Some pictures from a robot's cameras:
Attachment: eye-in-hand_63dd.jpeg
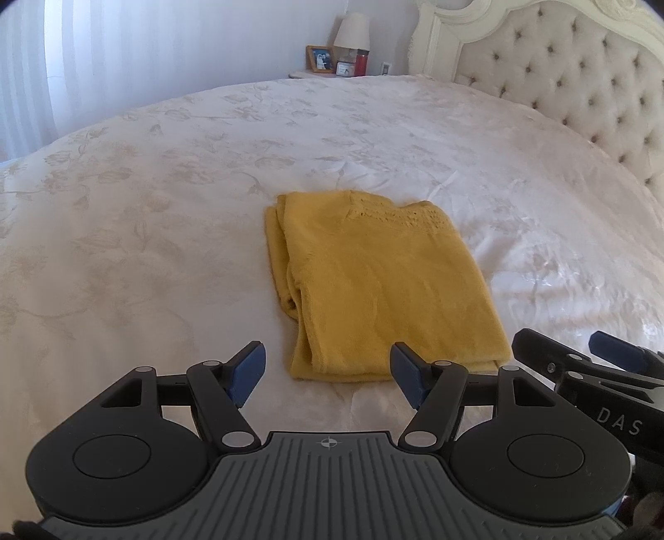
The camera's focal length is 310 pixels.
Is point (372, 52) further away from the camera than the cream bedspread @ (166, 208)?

yep

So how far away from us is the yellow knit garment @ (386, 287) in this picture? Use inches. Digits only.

11

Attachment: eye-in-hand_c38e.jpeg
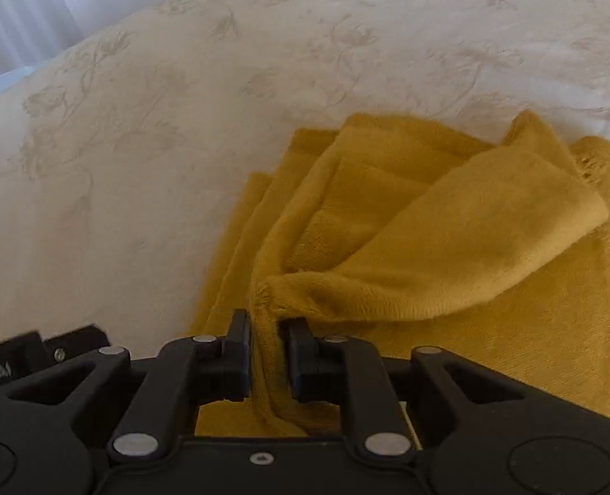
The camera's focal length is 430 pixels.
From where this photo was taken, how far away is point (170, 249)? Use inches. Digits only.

10

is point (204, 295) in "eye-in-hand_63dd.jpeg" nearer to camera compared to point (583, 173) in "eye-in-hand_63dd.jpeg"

yep

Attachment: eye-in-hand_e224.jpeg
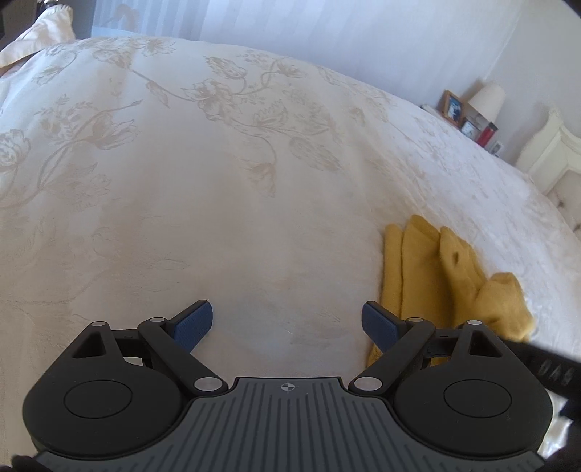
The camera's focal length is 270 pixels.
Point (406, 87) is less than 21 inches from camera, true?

nope

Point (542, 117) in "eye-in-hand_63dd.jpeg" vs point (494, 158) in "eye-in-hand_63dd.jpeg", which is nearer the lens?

point (494, 158) in "eye-in-hand_63dd.jpeg"

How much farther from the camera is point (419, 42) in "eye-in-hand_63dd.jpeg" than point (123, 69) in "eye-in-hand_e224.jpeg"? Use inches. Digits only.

38

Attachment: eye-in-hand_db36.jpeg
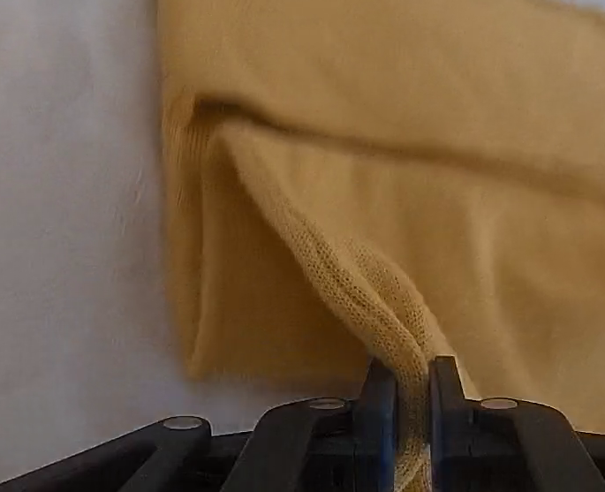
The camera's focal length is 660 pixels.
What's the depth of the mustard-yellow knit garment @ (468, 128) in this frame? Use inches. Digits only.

10

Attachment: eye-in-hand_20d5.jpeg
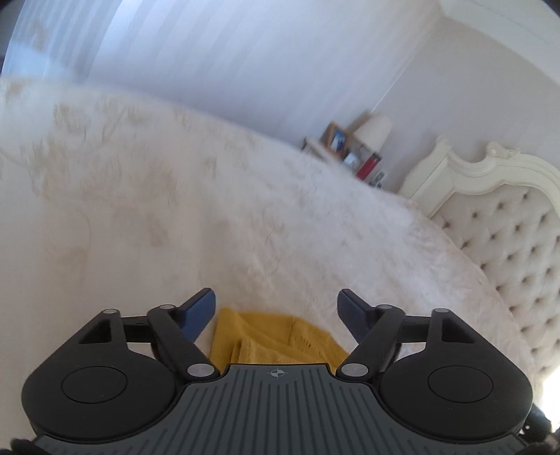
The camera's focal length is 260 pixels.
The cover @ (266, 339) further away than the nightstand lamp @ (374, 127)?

nope

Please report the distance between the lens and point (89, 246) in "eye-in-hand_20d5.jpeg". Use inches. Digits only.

7

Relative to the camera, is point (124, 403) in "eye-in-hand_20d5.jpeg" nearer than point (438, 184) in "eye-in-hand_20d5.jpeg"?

yep

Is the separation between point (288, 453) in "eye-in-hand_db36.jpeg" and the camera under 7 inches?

yep

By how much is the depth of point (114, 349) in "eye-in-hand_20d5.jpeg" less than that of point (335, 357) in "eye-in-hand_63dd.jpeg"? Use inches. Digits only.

6

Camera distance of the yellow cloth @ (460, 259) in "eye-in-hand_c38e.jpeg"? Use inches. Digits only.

6

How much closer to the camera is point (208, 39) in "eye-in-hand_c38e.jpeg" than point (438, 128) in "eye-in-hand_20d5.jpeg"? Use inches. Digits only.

36

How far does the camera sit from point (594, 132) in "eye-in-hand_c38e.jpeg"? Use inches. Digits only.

9

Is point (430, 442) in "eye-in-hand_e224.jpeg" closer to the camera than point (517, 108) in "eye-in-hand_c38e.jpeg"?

yep

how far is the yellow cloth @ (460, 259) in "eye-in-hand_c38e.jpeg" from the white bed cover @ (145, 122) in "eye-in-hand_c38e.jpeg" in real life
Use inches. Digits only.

11

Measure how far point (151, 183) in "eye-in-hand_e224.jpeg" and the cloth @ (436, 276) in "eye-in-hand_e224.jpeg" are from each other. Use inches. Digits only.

10

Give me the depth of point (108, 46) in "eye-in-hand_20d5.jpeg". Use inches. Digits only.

24

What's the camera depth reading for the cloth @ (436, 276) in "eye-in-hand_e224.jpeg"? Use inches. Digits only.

9

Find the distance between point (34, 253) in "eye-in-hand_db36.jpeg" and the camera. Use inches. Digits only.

7

